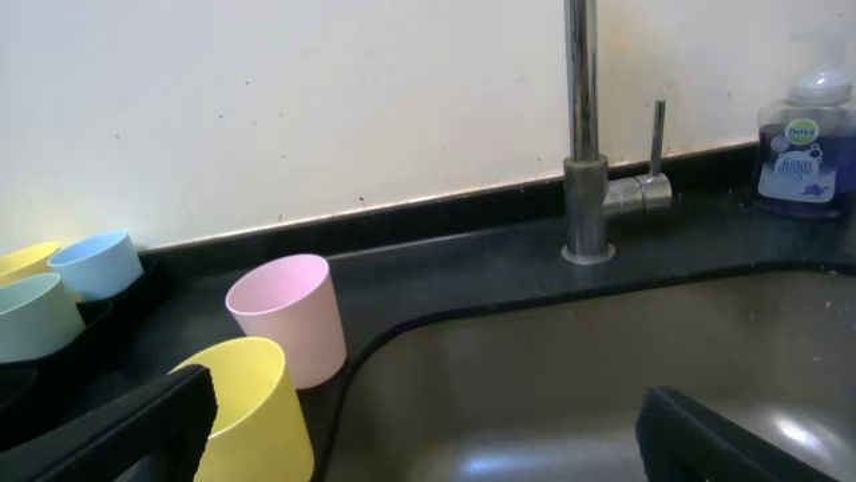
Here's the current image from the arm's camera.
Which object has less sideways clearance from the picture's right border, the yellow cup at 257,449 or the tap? the tap
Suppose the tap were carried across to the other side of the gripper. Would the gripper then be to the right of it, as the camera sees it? yes
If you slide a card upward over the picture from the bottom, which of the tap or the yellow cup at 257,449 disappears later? the tap
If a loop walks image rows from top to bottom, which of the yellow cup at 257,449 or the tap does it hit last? the yellow cup
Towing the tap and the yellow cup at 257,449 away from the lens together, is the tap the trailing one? no
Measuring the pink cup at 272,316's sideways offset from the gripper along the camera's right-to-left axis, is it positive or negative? positive
